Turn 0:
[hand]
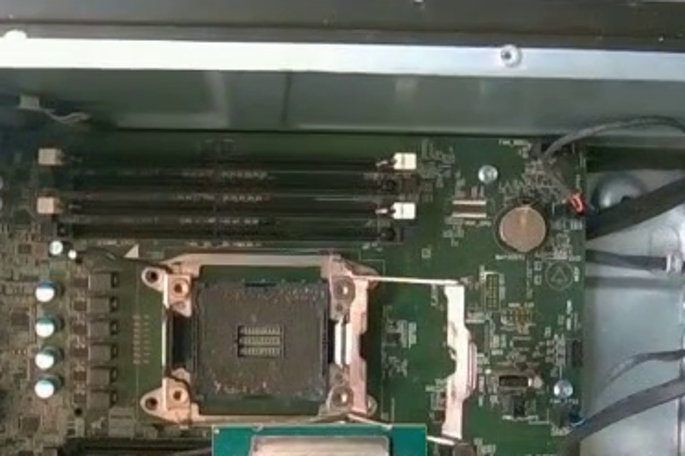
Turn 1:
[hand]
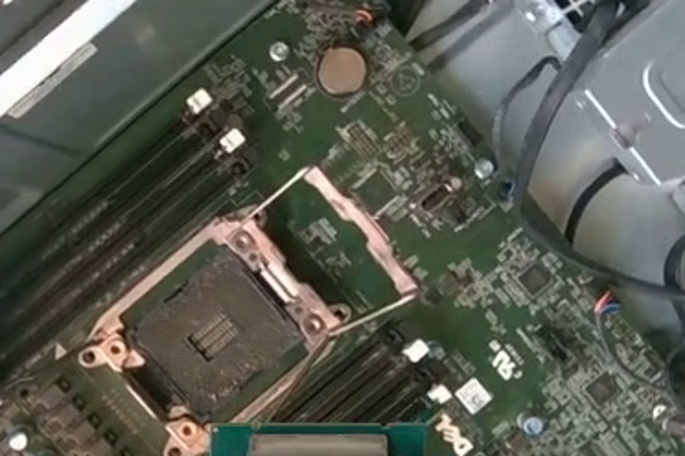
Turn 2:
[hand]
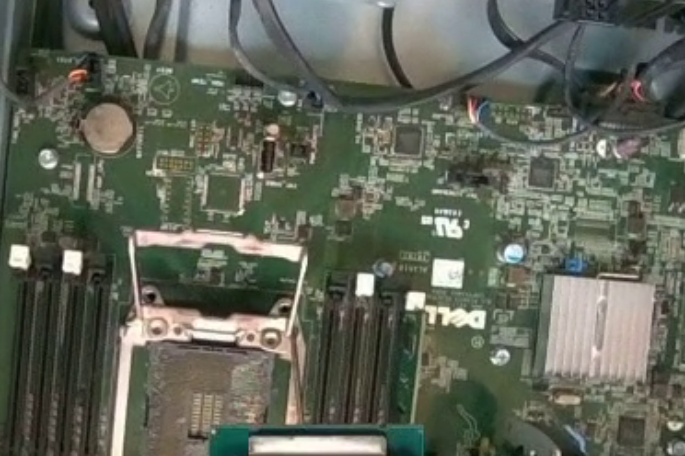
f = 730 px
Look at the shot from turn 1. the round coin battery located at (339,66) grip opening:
21 mm.
